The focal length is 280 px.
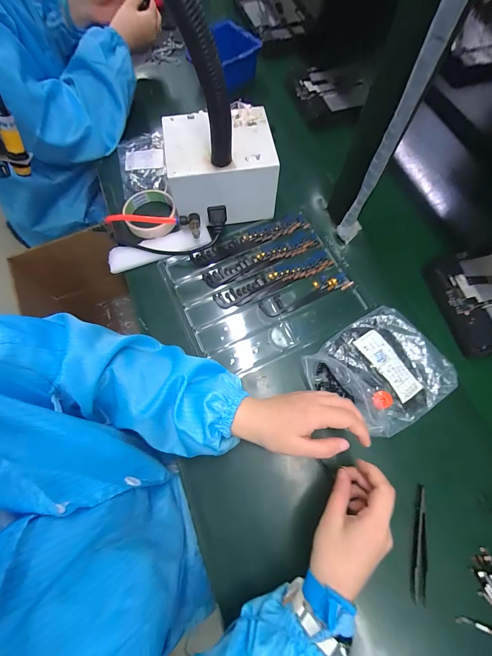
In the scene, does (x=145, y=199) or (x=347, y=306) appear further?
(x=145, y=199)

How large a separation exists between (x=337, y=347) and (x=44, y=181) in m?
0.691

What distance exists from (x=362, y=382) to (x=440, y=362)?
112 millimetres

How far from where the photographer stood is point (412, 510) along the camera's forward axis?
33.5 cm

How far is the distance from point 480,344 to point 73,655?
1.673 feet

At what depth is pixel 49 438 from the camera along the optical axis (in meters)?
0.244

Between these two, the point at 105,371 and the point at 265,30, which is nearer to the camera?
the point at 105,371

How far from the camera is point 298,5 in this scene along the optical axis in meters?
0.705

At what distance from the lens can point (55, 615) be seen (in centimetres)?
18.1

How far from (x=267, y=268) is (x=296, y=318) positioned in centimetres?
9.4

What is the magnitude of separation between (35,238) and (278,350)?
69.3cm

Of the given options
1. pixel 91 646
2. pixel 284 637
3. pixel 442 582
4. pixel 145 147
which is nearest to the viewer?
pixel 91 646

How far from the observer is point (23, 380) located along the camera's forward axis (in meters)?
0.265

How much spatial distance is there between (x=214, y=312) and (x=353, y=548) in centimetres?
31.4

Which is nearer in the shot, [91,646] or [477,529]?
[91,646]

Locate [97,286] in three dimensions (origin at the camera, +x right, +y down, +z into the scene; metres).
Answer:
(-0.444, -0.123, 0.849)

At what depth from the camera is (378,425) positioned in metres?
0.346

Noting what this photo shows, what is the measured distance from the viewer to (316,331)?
0.412 meters

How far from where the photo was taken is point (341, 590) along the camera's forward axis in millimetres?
245

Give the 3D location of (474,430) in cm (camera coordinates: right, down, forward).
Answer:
(29.8, 13.4, 37.1)

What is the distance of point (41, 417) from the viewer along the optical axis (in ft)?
0.801

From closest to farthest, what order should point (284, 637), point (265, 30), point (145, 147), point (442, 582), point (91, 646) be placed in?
point (91, 646) < point (284, 637) < point (442, 582) < point (145, 147) < point (265, 30)

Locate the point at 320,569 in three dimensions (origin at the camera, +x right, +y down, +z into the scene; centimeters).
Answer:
(6.7, 21.9, 25.7)
